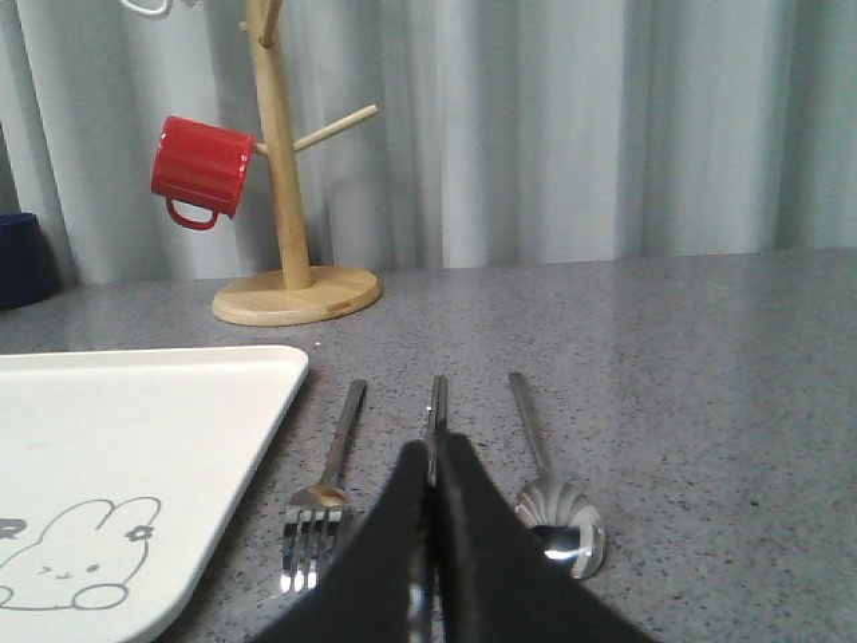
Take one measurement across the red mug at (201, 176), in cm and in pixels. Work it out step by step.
True size ≈ 6.8 cm
Endpoints: (153, 164), (242, 187)
Size in pixels = √((242 - 153)² + (187 - 164)²) = 92 px
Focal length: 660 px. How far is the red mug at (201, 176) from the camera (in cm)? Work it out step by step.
Distance from the camera = focal length · true size / size in pixels = 660 · 6.8 / 92 = 48.8 cm
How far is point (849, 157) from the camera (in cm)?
63.7
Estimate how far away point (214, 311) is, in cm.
56.4
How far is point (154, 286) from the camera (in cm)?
67.2
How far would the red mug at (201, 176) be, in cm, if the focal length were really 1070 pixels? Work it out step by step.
Distance from the camera = focal length · true size / size in pixels = 1070 · 6.8 / 92 = 79.1 cm
